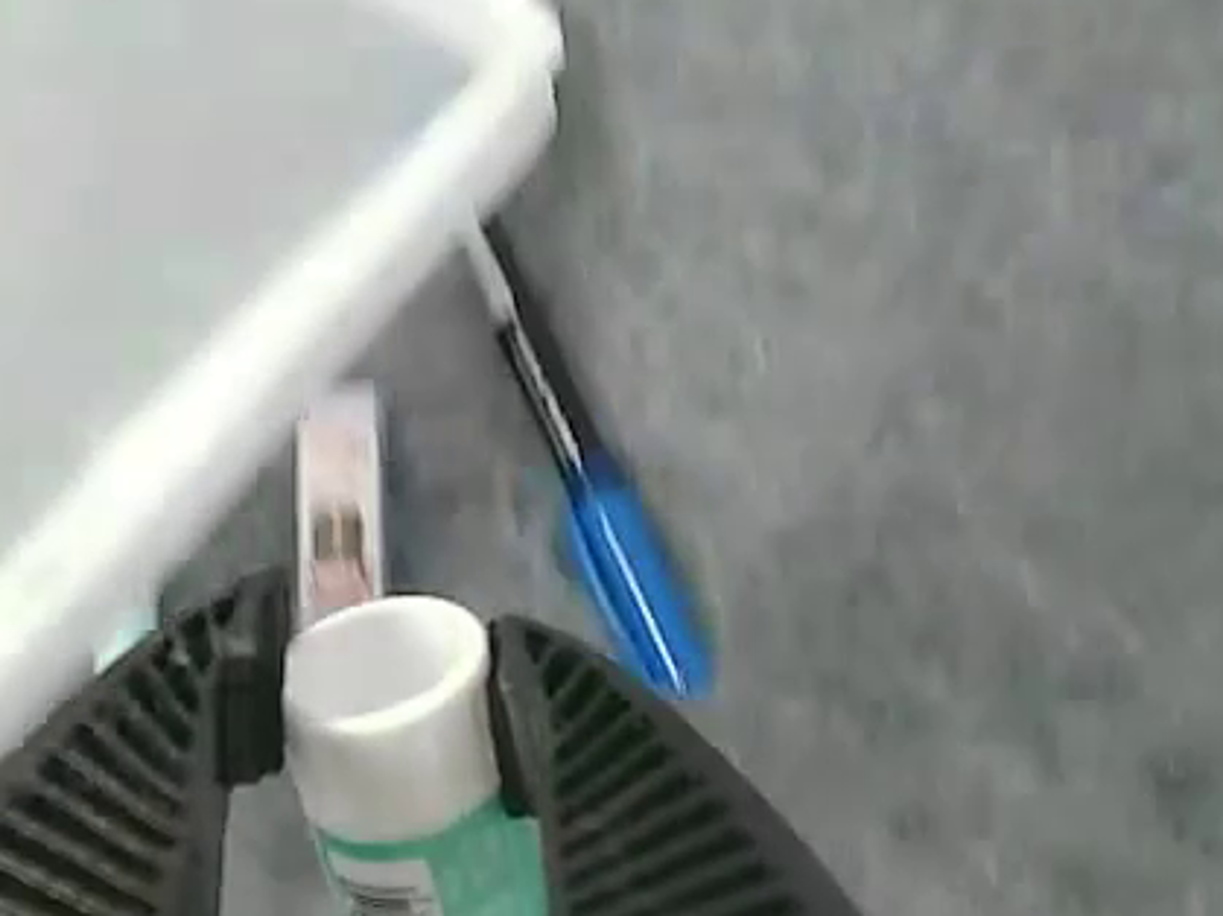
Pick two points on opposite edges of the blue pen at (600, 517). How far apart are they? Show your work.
Physical size ≈ 10.2 cm
Edges: (467, 251), (689, 695)
Size in pixels = √((689 - 467)² + (695 - 251)²) = 496 px
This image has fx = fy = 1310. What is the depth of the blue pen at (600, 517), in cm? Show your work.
Distance = focal length · physical size / size in pixels = 1310 · 10.2 / 496 = 26.9 cm
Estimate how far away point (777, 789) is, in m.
0.253
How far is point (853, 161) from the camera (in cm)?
28.9
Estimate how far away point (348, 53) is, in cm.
29.1
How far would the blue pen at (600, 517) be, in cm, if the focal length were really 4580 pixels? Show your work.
Distance = focal length · physical size / size in pixels = 4580 · 10.2 / 496 = 94.2 cm
